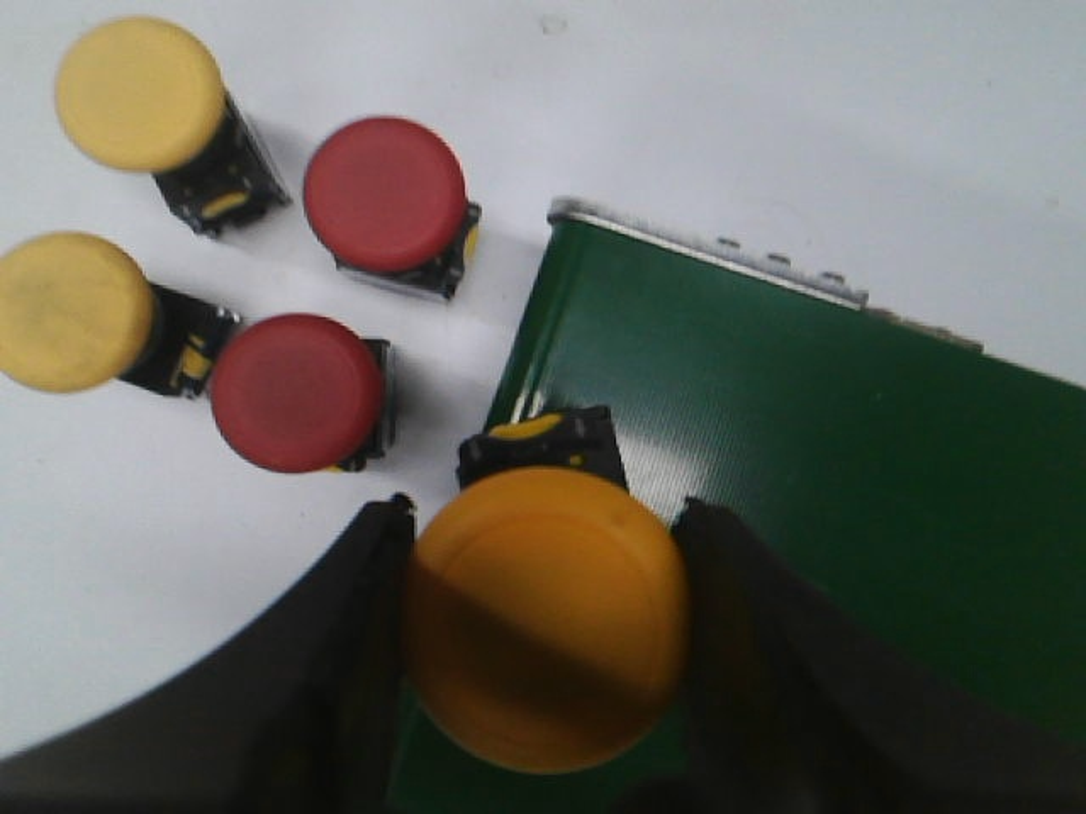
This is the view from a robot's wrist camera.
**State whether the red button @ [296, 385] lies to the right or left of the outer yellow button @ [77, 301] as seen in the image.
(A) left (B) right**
B

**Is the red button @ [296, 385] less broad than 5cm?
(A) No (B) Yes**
B

